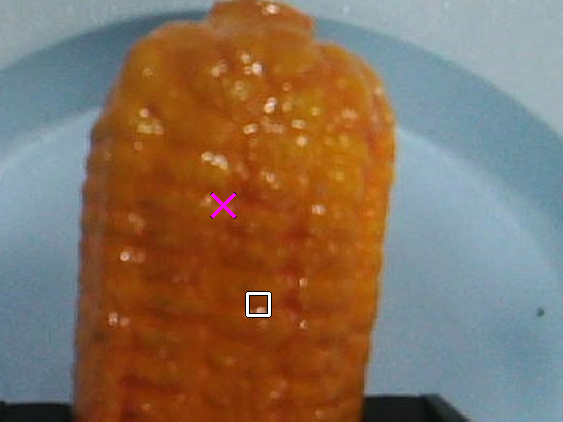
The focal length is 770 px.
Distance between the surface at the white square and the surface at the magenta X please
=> Approximately 0.013 metres
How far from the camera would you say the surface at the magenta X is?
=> Approximately 0.092 metres
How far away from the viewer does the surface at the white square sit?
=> Approximately 0.093 metres
